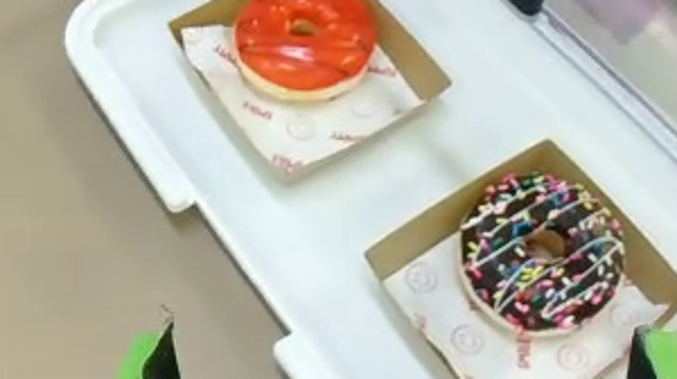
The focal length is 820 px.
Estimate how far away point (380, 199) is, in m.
0.49
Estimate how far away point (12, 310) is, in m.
0.43
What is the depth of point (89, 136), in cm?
50.4
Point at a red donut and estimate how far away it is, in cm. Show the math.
Pixel: (303, 32)
Endpoints: (235, 40), (375, 40)
Size in the image = 375 - 235 = 140 px
Physical size ≈ 9.0 cm
Distance = focal length * physical size / size in the image = 820 * 9.0 / 140 = 52.7 cm
